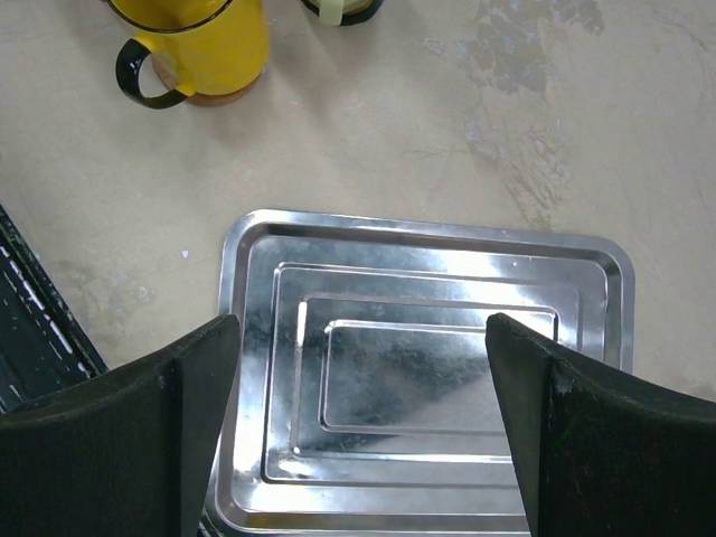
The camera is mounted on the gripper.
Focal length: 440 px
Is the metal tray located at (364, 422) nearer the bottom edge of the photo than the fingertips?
yes
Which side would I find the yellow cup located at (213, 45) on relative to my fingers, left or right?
left
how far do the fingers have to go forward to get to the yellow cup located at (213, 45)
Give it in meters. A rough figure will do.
0.20
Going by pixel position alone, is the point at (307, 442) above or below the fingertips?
below
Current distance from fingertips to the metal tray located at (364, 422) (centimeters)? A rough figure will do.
23
